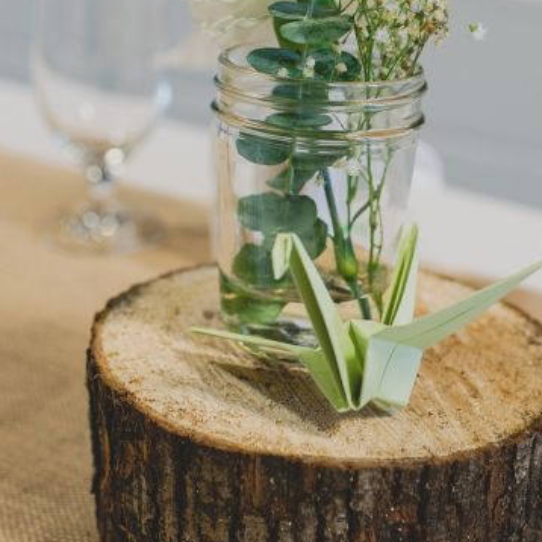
deeper of the green origami paper crane and the stemmed wine glass @ (102,74): stemmed wine glass
deeper of pixel (62,242) and the wooden log slice: pixel (62,242)
deeper of the eucalyptus sprig @ (321,23) and pixel (20,338): pixel (20,338)
the centerpiece arrangement @ (323,315) depth value (centimetres): 66.5
the glass mason jar camera depth (centimetres): 68.7
Distance (the eucalyptus sprig @ (321,23), the green origami paper crane @ (367,341)) (centimetres): 12.0
the stemmed wine glass @ (102,74) ↔ the wooden log slice @ (320,485) distance (centimetres): 39.7
